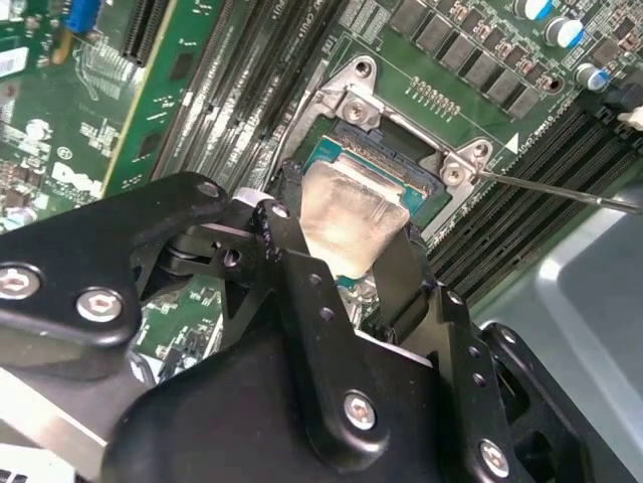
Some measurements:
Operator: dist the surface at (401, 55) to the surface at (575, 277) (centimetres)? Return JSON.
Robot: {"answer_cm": 12.0}
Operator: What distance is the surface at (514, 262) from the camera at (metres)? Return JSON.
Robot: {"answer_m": 0.184}
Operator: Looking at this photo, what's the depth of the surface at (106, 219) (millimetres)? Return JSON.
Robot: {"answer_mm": 77}
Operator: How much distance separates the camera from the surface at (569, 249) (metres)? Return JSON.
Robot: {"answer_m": 0.177}
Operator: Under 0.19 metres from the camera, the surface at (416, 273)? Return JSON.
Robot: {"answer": true}
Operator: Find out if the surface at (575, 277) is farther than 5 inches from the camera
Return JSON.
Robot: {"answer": true}
